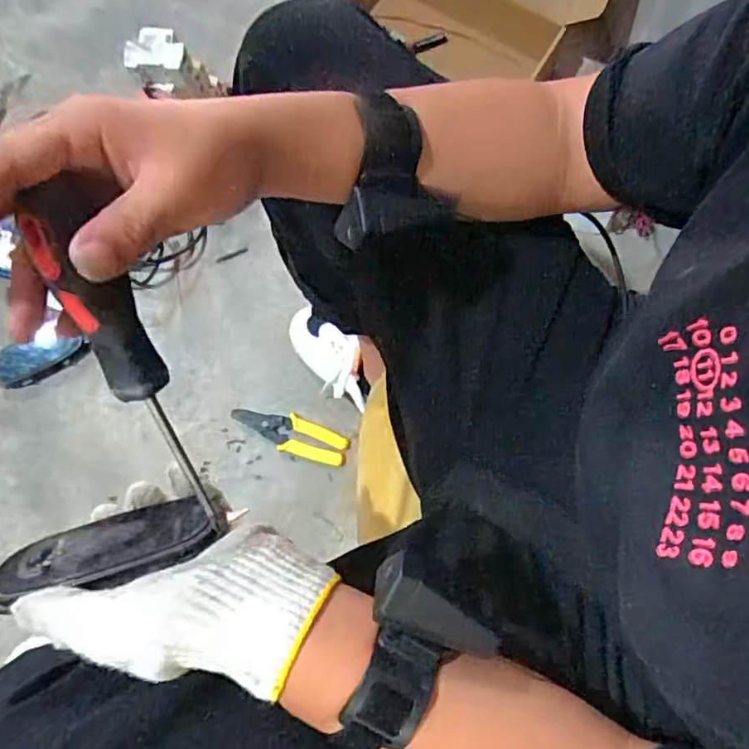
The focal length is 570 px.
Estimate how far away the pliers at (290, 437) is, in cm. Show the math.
Opposite edges: (231, 410), (345, 455)
Physical size across the view ≈ 17.0 cm
Apparent size = sqrt((345 - 231)^2 + (455 - 410)^2) = 123 px
Depth = focal length * physical size / apparent size = 570 * 17.0 / 123 = 78.8 cm
